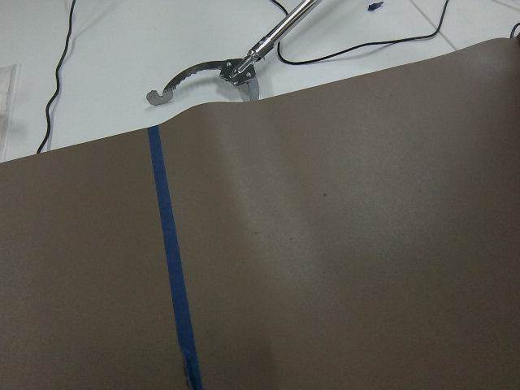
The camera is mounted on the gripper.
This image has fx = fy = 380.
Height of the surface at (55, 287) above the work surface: 10.7 centimeters
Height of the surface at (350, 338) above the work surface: 10.9 centimeters
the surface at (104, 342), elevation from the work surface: 10.7 centimeters
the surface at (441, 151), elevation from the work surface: 10.9 centimeters
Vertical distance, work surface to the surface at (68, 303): 10.7 centimeters
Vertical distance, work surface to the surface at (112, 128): 0.0 centimeters
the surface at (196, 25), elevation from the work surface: 0.0 centimeters
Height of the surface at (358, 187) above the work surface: 10.8 centimeters
